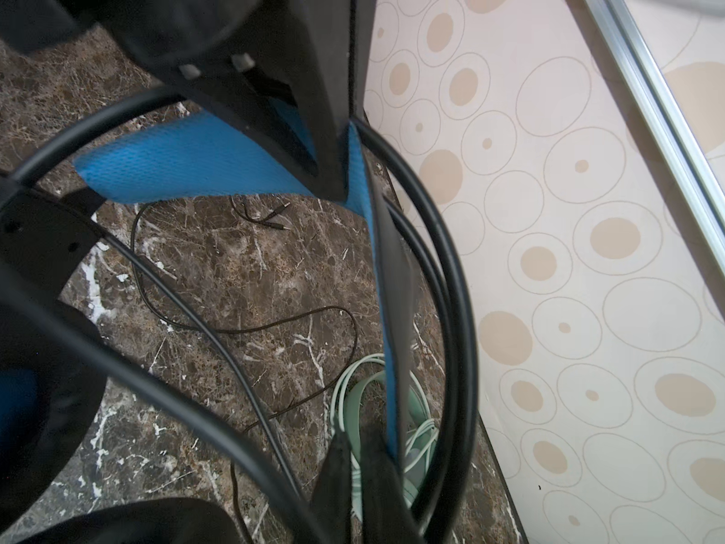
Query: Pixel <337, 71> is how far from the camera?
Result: about 7.8 cm
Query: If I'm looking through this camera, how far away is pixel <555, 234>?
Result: about 51.4 cm
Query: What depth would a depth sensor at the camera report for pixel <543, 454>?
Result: about 60.1 cm
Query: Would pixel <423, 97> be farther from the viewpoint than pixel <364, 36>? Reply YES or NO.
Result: YES
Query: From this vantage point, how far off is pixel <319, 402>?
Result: about 44.4 cm
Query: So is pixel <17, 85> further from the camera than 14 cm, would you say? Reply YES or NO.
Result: YES
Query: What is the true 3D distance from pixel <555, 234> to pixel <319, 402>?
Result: about 45.7 cm
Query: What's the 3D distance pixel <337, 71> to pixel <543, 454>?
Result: about 73.8 cm
